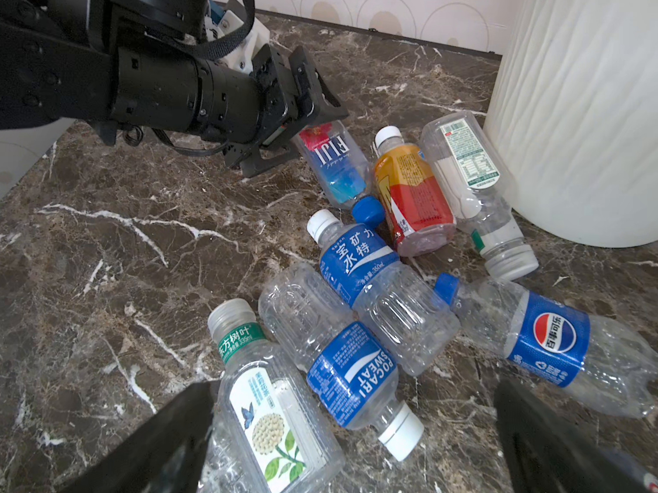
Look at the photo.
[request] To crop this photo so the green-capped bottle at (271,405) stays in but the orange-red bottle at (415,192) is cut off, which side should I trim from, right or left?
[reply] right
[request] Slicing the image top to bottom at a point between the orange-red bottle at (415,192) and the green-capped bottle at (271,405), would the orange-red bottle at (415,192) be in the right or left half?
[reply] right
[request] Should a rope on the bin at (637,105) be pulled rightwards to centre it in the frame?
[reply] no
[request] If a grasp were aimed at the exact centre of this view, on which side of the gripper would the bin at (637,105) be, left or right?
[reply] right
